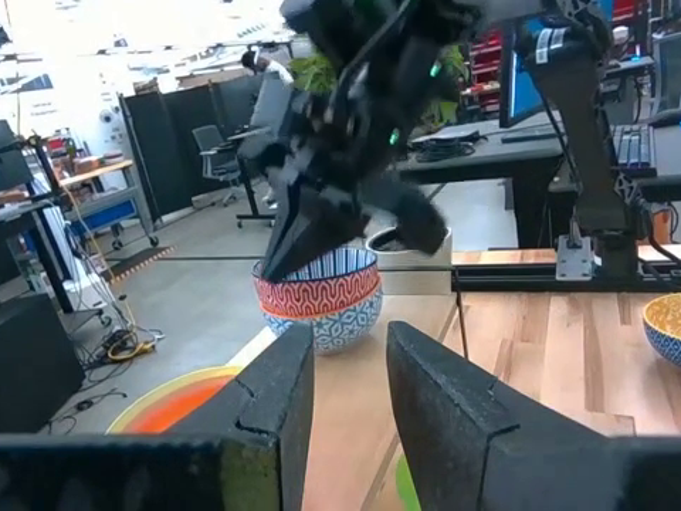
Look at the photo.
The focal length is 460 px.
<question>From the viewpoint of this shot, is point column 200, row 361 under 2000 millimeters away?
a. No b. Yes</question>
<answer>a</answer>
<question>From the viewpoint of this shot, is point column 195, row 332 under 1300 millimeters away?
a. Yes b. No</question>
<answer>b</answer>
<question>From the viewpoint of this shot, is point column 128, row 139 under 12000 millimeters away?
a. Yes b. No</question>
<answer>a</answer>
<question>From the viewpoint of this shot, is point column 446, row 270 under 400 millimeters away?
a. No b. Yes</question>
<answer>a</answer>
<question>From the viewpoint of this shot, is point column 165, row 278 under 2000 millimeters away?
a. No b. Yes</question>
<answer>a</answer>
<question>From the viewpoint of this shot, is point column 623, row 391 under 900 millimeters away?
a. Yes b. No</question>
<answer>a</answer>
